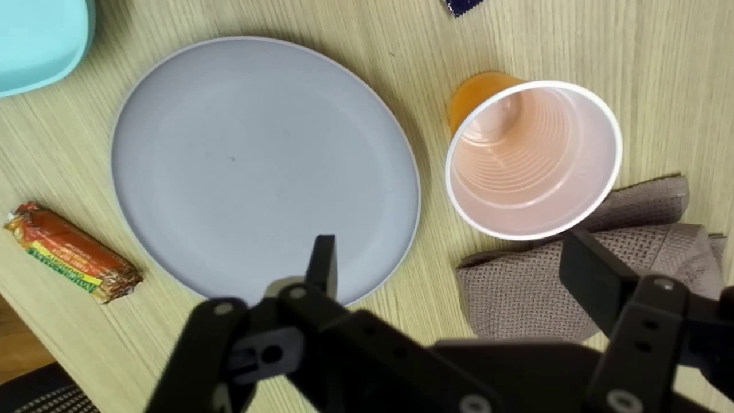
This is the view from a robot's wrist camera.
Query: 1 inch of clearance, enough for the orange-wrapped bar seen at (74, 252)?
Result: no
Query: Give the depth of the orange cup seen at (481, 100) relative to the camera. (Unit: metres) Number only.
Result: 0.219
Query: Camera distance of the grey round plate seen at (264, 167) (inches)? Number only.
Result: 14.4
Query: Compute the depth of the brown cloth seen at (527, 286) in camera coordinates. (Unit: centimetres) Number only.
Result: 38.2
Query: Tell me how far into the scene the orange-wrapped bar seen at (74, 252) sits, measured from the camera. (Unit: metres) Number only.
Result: 0.391
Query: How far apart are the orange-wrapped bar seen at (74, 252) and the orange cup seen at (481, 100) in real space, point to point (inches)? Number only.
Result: 15.2
